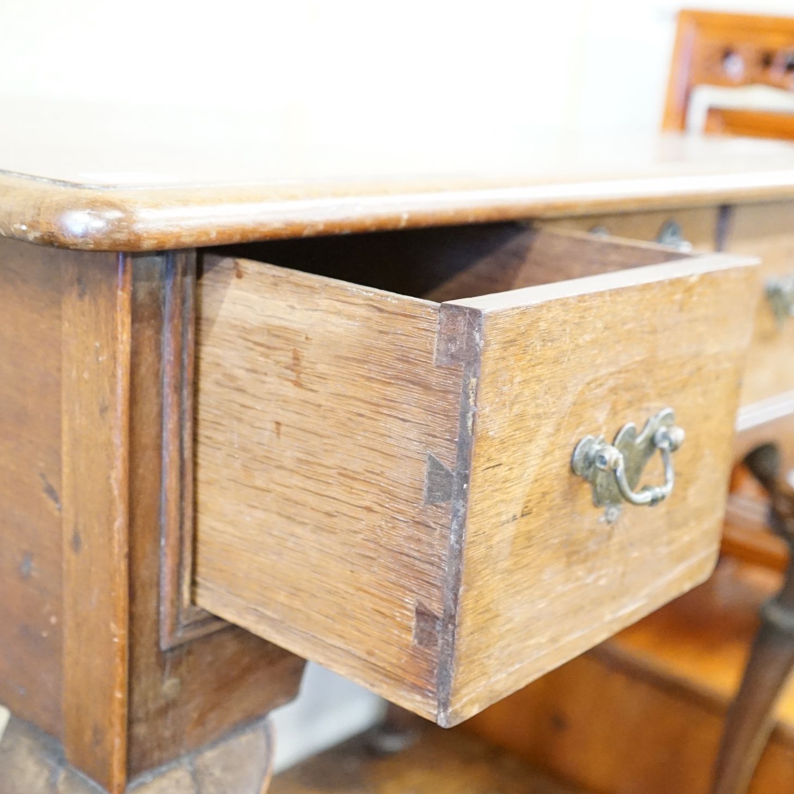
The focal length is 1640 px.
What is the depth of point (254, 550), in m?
0.913
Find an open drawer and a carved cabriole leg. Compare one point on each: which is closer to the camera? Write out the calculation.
Open drawer: pixel (455, 448), depth ≈ 84.5 cm
Carved cabriole leg: pixel (778, 660), depth ≈ 137.8 cm
Compare the depths: 84.5 < 137.8
Closer to the camera: open drawer
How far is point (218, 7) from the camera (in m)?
1.406
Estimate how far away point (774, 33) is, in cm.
162.6
